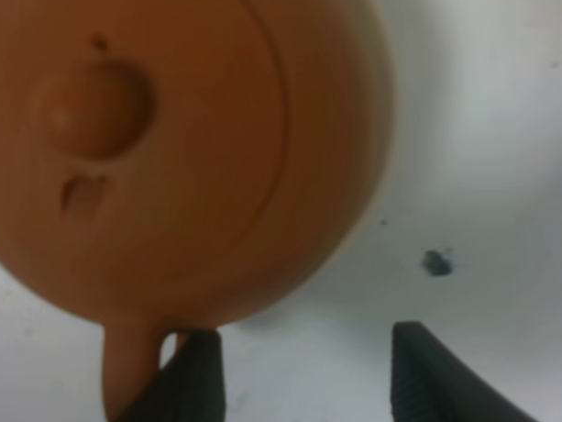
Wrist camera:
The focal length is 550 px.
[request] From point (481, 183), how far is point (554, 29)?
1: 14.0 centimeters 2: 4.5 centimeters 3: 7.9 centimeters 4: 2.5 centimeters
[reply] 2
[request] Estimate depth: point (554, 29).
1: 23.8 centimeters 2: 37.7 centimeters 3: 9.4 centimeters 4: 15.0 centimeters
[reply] 4
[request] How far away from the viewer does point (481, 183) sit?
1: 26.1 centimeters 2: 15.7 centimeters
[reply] 2
